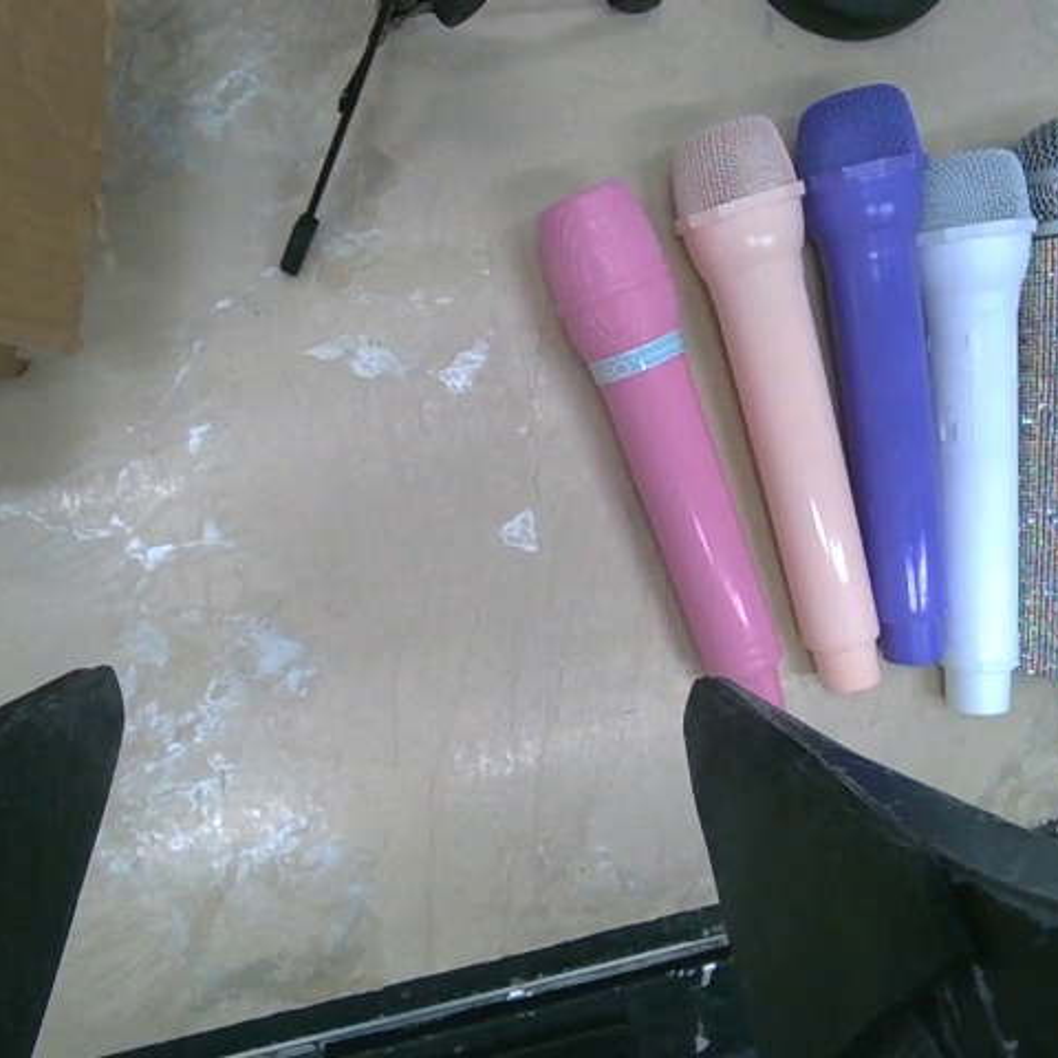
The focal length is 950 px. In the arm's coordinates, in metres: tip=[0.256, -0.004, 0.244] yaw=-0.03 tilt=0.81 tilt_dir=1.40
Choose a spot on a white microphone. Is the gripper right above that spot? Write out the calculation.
White microphone: at (977, 214)
Going straight down, the gripper lands at: (337, 572)
Error right in the picture: about 0.246 m
Error up in the picture: about 0.143 m
Picture right, in the arm's axes = (cos(yaw), sin(yaw)) = (cos(-0.03), sin(-0.03)) = (1.000, -0.030)
Picture up, in the arm's axes = (-sin(yaw), cos(yaw)) = (0.030, 1.000)
Move = error right * picture right + error up * picture up = 0.246 * (1.000, -0.030) + 0.143 * (0.030, 1.000) = (0.250, 0.136) m
Target = tip + move = (0.256, -0.004) + (0.250, 0.136) = (0.506, 0.132) m
Distance to move = sqrt(0.250^2 + 0.136^2) = 0.285 m
Lined up (within 0.02 m)? 0.285 >= 0.02, so no
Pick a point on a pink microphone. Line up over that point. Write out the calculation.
Pink microphone: at (602, 252)
Going straight down, the gripper lands at: (337, 572)
Error right in the picture: about 0.092 m
Error up in the picture: about 0.120 m
Picture right, in the arm's axes = (cos(yaw), sin(yaw)) = (cos(-0.03), sin(-0.03)) = (1.000, -0.030)
Picture up, in the arm's axes = (-sin(yaw), cos(yaw)) = (0.030, 1.000)
Move = error right * picture right + error up * picture up = 0.092 * (1.000, -0.030) + 0.120 * (0.030, 1.000) = (0.096, 0.117) m
Target = tip + move = (0.256, -0.004) + (0.096, 0.117) = (0.352, 0.113) m
Distance to move = sqrt(0.096^2 + 0.117^2) = 0.151 m
Already lined up (within 0.02 m)? 0.151 >= 0.02, so no
